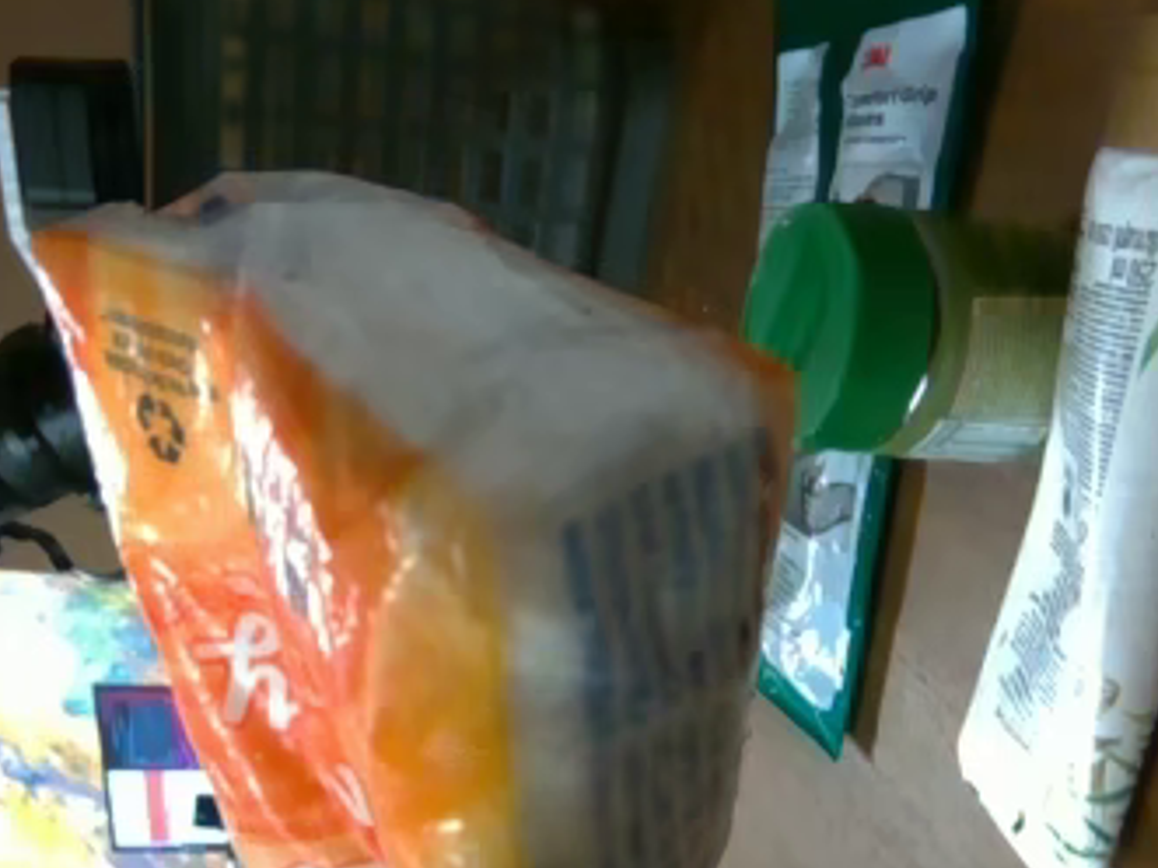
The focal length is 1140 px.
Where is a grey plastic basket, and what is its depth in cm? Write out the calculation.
Location: (460, 89)
Edges: (136, 54), (660, 149)
Apparent span = sqrt((660 - 136)^2 + (149 - 54)^2) = 533 px
True span: about 27.9 cm
Distance from the camera = focal length * true span / apparent span = 1140 * 27.9 / 533 = 59.7 cm
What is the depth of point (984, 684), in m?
0.331
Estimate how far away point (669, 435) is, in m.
0.070
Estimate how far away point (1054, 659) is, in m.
0.285
